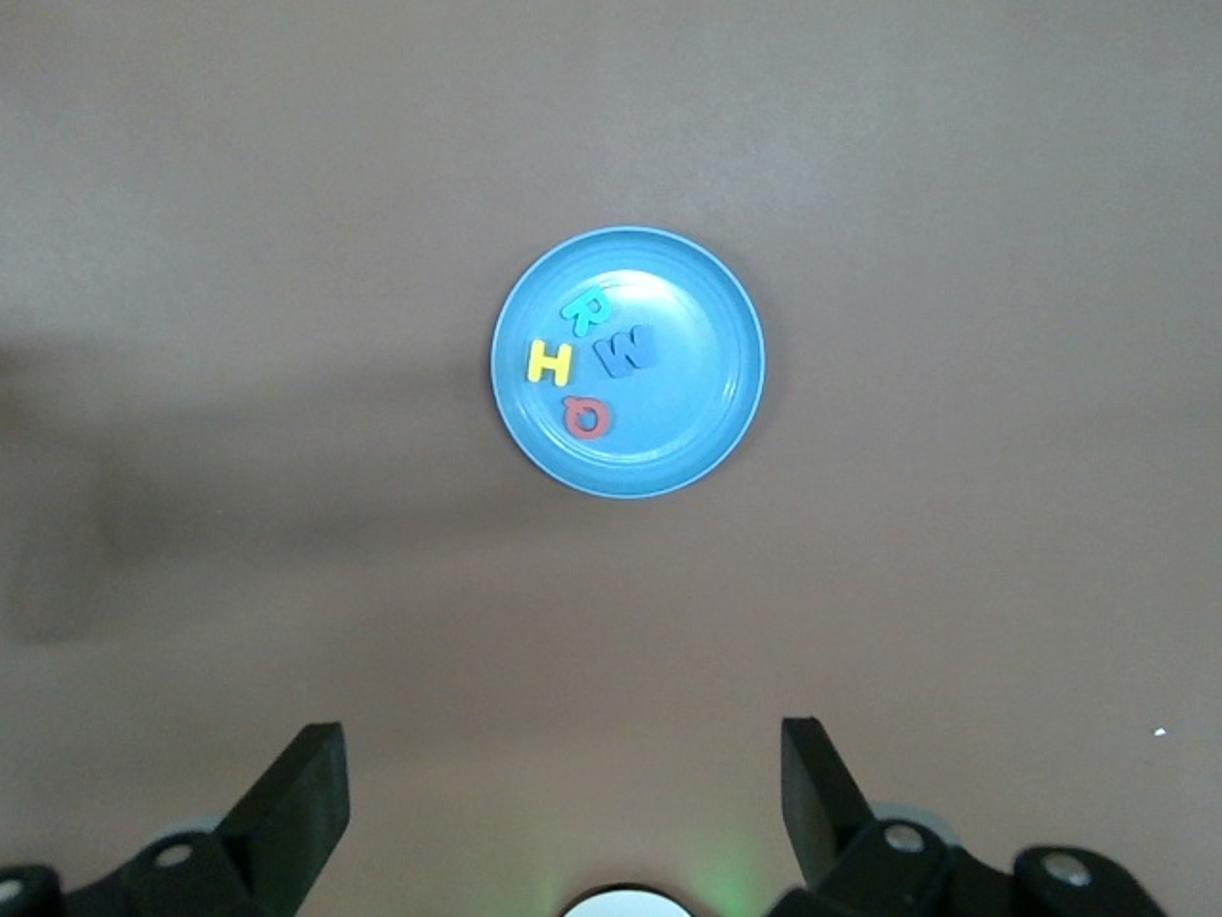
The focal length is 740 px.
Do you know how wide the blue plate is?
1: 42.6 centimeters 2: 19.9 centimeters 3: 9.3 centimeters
2
